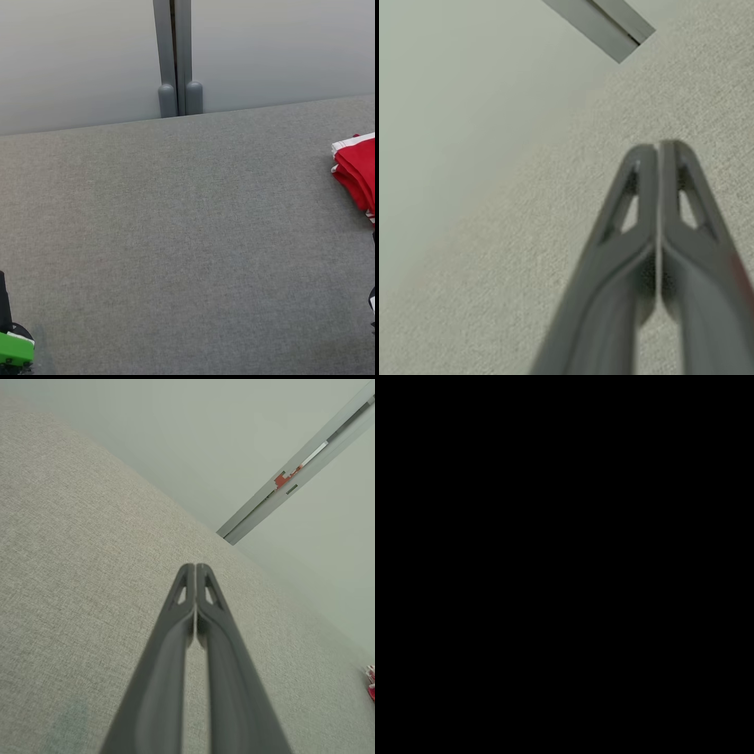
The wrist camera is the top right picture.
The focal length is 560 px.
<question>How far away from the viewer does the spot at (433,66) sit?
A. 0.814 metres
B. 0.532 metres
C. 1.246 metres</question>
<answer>A</answer>
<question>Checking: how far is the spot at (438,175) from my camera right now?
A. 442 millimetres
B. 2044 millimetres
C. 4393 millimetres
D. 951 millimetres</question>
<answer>D</answer>
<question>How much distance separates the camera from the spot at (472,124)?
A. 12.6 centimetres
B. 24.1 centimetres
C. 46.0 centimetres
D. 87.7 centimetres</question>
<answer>D</answer>
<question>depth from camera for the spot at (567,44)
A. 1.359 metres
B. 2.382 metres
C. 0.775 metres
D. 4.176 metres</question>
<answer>C</answer>
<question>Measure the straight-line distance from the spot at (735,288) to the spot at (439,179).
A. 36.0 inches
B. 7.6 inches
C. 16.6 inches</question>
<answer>A</answer>
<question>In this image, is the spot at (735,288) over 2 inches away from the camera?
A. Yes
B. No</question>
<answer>A</answer>
